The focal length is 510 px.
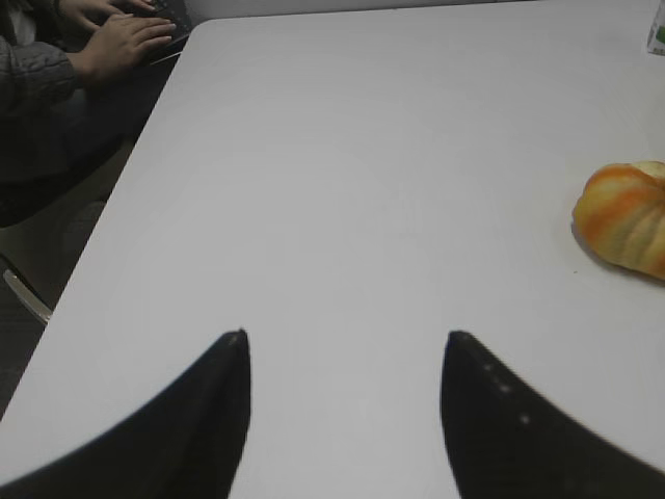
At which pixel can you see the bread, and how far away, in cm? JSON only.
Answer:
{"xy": [627, 218], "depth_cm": 32.9}

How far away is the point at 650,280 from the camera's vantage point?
35.2 cm

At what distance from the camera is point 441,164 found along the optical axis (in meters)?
0.449

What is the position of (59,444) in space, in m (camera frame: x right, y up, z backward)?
(-0.178, -0.138, -0.337)

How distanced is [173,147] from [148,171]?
0.037m

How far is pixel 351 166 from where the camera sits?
18.15 inches

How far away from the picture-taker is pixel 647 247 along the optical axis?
0.329 metres

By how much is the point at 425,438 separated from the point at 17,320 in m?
1.390

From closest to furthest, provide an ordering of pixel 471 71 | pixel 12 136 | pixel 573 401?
pixel 573 401 < pixel 471 71 < pixel 12 136

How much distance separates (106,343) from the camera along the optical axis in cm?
37.7

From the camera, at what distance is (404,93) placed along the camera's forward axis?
0.525m

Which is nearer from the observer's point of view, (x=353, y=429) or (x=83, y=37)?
(x=353, y=429)

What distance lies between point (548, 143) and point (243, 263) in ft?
0.927

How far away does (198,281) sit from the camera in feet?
1.313

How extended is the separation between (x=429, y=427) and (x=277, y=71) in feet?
1.385

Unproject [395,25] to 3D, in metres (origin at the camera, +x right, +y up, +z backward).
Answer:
(0.076, 0.250, -0.621)

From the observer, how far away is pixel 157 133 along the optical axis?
1.749 feet

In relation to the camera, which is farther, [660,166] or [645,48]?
[645,48]
